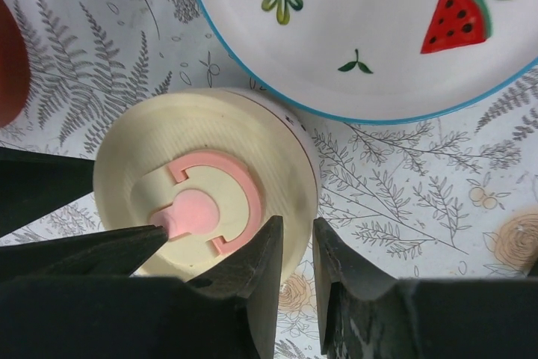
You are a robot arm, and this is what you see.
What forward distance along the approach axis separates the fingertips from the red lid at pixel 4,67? 108 millimeters
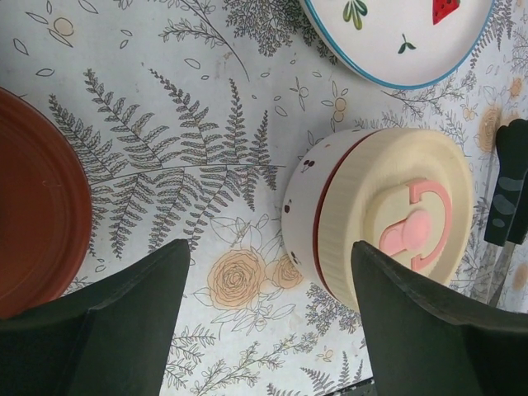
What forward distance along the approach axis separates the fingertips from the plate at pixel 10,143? 25 millimeters
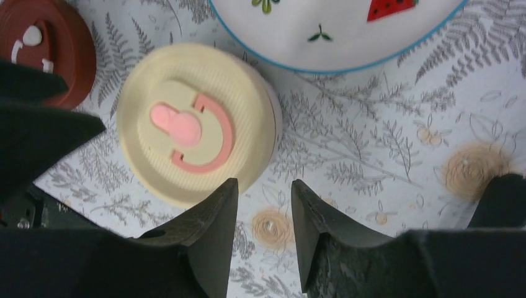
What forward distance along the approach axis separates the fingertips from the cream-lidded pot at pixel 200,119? 51 millimeters
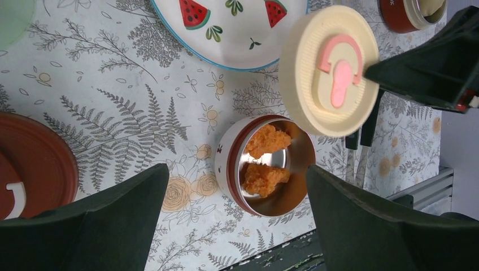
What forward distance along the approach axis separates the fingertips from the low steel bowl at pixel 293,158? 103 millimeters
